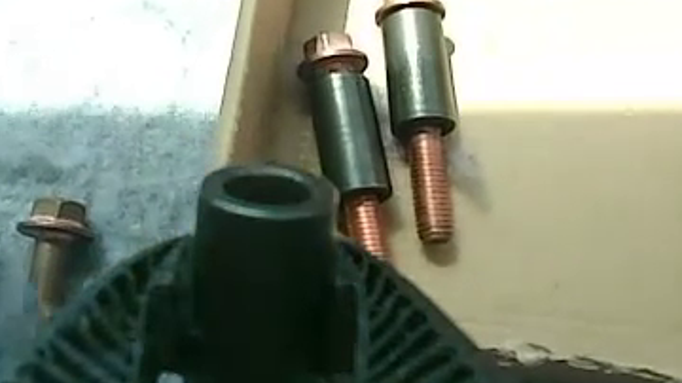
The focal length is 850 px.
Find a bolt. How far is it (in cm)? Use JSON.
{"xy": [421, 90], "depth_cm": 23.2}
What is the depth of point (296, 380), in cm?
11.7
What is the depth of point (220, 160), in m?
0.188
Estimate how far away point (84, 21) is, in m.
0.268
